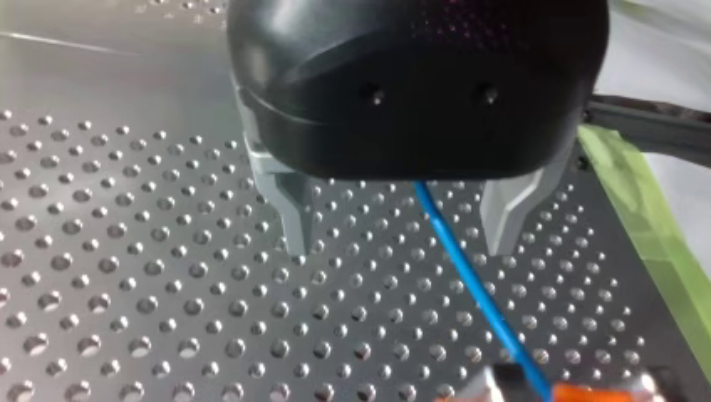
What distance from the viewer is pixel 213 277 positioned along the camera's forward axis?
0.825 ft

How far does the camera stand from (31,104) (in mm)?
287

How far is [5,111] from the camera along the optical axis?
28.0 centimetres

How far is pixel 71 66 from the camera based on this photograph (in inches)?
12.38

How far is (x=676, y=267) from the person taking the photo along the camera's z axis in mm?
348

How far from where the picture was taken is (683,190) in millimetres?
402

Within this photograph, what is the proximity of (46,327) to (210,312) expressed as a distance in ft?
0.22

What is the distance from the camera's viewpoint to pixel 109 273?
0.782 feet

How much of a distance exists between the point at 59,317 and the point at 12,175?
87 mm

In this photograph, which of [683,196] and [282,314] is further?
[683,196]

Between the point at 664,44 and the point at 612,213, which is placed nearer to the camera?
the point at 612,213

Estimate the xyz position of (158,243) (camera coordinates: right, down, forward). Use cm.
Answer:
(-10.1, 1.3, 25.5)

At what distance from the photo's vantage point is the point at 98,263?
240 mm

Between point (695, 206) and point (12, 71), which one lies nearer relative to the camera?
point (12, 71)

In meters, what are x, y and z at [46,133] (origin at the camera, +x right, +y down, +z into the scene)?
(-0.172, -0.046, 0.278)

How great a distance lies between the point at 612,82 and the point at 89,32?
44.6 cm

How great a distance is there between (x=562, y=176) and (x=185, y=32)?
293 millimetres
